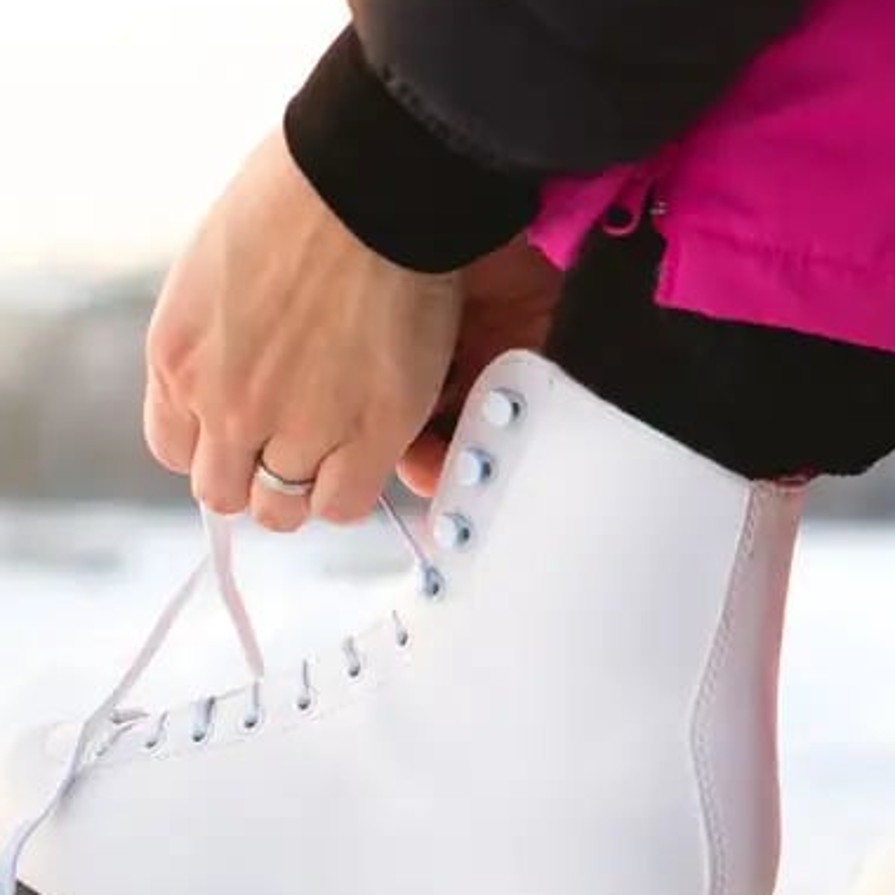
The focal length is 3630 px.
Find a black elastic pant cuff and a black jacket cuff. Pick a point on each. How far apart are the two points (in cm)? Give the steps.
Black elastic pant cuff: at (754, 375), depth: about 112.6 cm
Black jacket cuff: at (399, 170), depth: about 112.3 cm
Gap in the image plane: about 12.7 cm
Depth gap = 112.6 - 112.3 = 0.3 cm
Straight-line distance = sqrt(gap in the image plane^2 + depth gap^2) = sqrt(12.7^2 + 0.3^2) = 12.7 cm
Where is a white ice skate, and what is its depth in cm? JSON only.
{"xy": [443, 827], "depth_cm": 118.7}
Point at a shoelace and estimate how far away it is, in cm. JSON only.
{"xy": [15, 844], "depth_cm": 126.6}
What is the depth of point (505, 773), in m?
1.172
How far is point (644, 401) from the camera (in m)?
1.147
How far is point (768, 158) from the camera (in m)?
1.108
